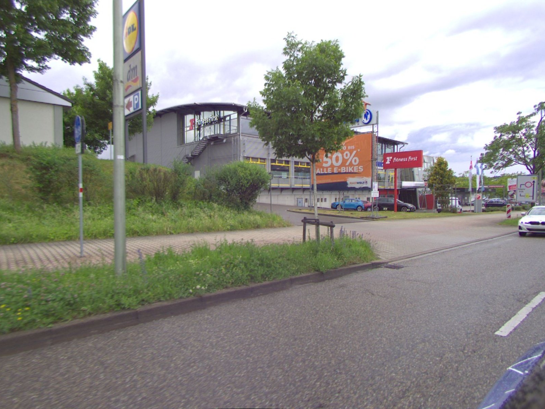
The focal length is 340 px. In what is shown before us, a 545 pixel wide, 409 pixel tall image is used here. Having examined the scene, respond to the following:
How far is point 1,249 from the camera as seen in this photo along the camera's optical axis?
7.70 meters

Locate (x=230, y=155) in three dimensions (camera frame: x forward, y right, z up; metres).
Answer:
(35.78, -4.48, 5.07)

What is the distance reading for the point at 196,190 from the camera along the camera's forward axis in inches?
630

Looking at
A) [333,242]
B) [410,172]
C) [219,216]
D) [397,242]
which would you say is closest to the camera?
[333,242]

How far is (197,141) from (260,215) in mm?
25369

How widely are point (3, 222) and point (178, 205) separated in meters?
6.71

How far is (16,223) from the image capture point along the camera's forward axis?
29.0 feet

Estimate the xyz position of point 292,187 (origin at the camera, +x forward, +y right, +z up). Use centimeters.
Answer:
(4112, 238, 192)

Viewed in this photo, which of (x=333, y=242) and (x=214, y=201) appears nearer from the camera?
(x=333, y=242)

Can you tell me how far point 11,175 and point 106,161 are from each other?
218 inches

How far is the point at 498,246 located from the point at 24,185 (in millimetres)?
16614

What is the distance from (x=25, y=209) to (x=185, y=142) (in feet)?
109

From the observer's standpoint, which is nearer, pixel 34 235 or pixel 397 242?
pixel 34 235

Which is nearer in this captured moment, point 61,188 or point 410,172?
point 61,188

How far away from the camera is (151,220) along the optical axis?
38.2 ft

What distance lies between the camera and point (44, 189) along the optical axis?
460 inches

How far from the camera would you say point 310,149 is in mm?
8299

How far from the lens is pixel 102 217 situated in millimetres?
12185

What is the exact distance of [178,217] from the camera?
13.1 m

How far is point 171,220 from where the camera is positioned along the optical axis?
1250 cm

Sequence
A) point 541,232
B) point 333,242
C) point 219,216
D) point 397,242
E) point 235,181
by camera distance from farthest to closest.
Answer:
point 541,232, point 235,181, point 219,216, point 397,242, point 333,242

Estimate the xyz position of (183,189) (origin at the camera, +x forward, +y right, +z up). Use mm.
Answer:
(16545, -4444, 718)

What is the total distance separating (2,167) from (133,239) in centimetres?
755
